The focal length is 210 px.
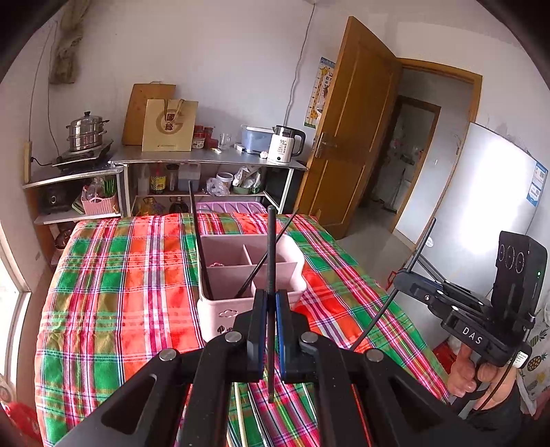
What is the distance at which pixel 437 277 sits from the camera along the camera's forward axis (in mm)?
805

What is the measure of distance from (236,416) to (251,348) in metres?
0.238

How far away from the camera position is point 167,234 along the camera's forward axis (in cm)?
48.0

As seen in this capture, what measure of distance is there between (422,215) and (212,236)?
9.549 feet

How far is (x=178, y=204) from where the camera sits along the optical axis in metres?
1.465

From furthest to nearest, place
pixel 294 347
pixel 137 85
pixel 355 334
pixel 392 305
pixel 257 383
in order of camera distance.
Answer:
1. pixel 137 85
2. pixel 392 305
3. pixel 355 334
4. pixel 257 383
5. pixel 294 347

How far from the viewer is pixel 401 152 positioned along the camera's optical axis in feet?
10.201

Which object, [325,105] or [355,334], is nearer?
[355,334]

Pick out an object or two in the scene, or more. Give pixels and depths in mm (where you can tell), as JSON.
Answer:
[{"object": "red-green plaid cloth", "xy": [120, 292], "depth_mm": 310}, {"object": "steamer pot", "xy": [86, 132]}, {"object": "pink divided utensil holder", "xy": [288, 275], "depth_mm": 325}, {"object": "kettle", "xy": [285, 144], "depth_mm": 1178}, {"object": "wooden door", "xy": [350, 137], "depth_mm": 1373}, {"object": "upright black chopstick", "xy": [272, 247]}]

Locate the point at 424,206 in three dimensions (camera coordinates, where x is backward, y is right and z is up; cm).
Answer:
(-226.1, 201.4, 45.1)

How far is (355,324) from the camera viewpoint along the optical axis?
0.381m

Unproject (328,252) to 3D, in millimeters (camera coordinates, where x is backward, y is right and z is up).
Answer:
(-586, 159, -34)

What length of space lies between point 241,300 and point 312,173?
132.4cm

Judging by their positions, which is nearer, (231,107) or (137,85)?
(137,85)

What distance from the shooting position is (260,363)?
0.068 m

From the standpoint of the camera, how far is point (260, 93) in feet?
4.275

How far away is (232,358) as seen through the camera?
0.228 ft

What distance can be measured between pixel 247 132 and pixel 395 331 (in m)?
1.395
